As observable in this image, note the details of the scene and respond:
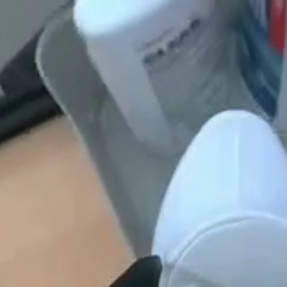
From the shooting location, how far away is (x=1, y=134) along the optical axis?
339 millimetres

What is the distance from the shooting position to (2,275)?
1.055 ft

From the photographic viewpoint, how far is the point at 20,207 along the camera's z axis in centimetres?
33.3

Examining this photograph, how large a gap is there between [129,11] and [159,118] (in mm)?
82

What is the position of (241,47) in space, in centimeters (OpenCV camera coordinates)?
(4.6, -4.5, 27.3)

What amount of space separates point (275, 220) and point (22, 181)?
0.271 meters

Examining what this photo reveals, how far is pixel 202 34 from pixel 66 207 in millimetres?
148

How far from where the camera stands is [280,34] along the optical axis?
21.7 cm

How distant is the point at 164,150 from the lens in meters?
0.308

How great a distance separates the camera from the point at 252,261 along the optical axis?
0.270ft

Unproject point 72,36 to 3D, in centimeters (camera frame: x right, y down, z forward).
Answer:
(-3.3, -4.9, 27.3)

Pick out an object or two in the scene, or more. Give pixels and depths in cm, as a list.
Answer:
- small white bottle (238, 285): 8.3 cm

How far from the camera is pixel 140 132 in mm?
281

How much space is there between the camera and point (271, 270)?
3.23 inches

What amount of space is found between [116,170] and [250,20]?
0.415ft
